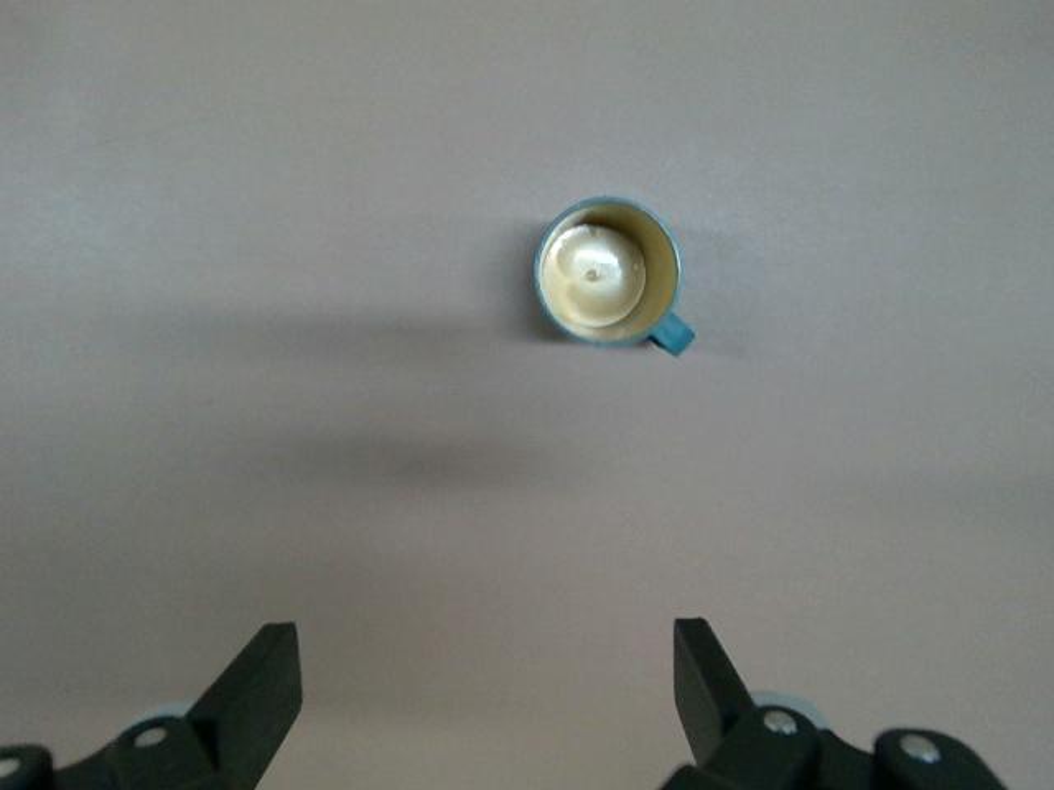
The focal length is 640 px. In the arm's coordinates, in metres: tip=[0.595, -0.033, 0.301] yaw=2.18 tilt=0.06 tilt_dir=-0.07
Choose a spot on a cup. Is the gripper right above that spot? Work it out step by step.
Cup: at (610, 259)
Where the gripper would land: (527, 412)
Offset right in the picture ≈ 0.058 m
Offset up in the picture ≈ 0.108 m
Picture right, in the arm's axes = (cos(yaw), sin(yaw)) = (cos(2.18), sin(2.18)) = (-0.572, 0.820)
Picture up, in the arm's axes = (-sin(yaw), cos(yaw)) = (-0.820, -0.572)
Move = offset right * picture right + offset up * picture up = 0.058 * (-0.572, 0.820) + 0.108 * (-0.820, -0.572) = (-0.122, -0.014) m
New position = tip + move = (0.595, -0.033) + (-0.122, -0.014) = (0.473, -0.047) m
Distance to move = sqrt((-0.122)^2 + (-0.014)^2) = 0.123 m
Lined up (within 0.02 m)? 0.123 >= 0.02, so no
